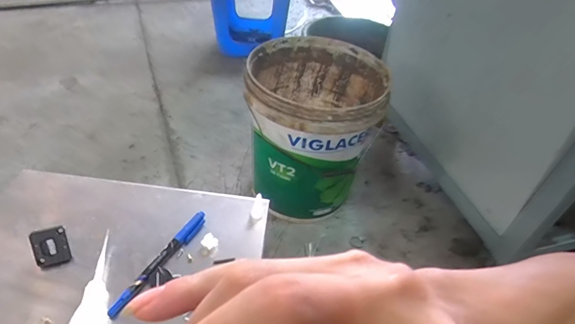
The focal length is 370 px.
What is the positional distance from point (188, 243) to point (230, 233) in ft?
0.177

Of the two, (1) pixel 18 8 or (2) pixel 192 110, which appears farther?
(1) pixel 18 8

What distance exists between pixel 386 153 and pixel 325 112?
50.8cm

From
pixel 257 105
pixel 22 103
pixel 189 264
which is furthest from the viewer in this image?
pixel 22 103

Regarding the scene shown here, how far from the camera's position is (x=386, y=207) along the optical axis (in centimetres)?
99.1

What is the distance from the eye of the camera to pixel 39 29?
1.662 m

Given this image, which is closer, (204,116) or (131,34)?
(204,116)

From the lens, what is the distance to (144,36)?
1.660 meters

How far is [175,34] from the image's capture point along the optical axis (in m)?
1.674

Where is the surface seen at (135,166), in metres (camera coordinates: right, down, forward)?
(-0.422, 0.013, 1.025)

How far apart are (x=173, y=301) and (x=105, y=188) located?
37.2 centimetres

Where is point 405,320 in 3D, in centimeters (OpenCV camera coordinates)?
(3.6, 4.9, 11.5)

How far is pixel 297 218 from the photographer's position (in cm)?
91.2

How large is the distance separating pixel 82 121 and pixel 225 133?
446 mm

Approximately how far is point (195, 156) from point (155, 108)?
0.277 m

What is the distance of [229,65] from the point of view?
1.456 metres

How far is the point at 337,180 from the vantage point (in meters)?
0.806

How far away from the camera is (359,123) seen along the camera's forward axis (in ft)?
2.318

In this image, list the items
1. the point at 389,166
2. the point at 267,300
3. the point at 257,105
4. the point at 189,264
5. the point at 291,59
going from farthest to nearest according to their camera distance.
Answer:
1. the point at 389,166
2. the point at 291,59
3. the point at 257,105
4. the point at 189,264
5. the point at 267,300

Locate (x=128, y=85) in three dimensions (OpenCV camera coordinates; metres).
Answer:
(-0.566, -0.271, 1.318)

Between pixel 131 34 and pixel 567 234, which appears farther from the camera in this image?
pixel 131 34

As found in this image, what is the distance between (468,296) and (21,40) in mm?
1941

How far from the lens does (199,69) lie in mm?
1417
